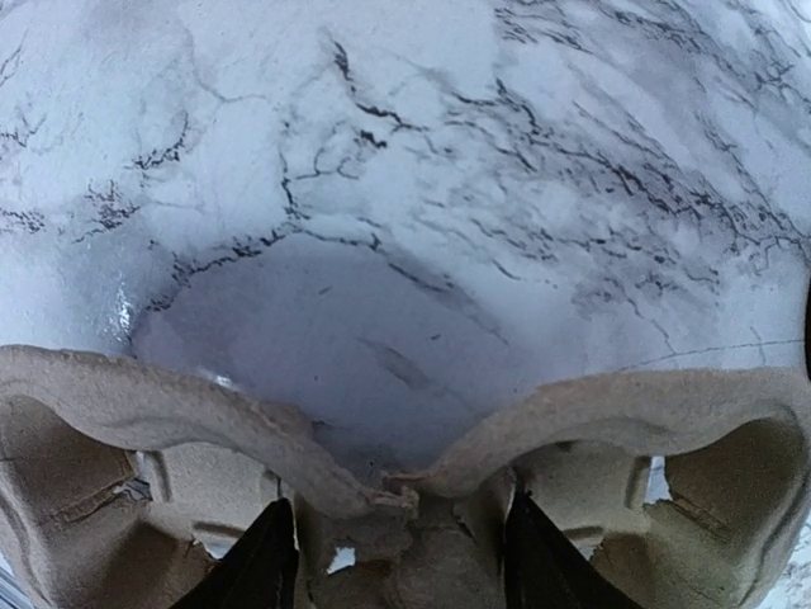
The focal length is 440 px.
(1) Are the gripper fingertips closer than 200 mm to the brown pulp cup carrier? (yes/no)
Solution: Yes.
